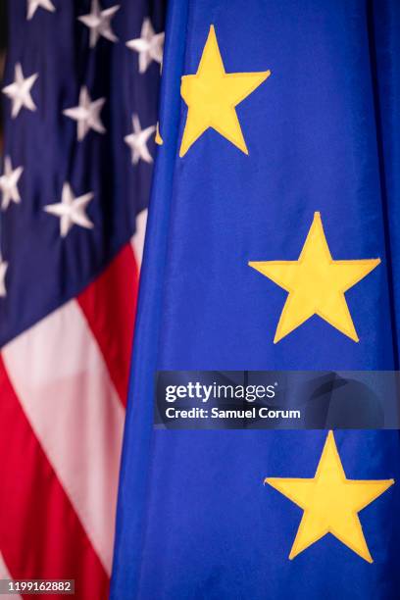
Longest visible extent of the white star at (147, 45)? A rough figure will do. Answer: ~57 millimeters.
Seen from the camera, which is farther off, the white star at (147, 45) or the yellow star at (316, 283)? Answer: The white star.
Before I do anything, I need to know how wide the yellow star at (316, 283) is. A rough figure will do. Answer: ~121 millimeters.
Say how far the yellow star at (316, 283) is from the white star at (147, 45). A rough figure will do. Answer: ~341 millimeters.
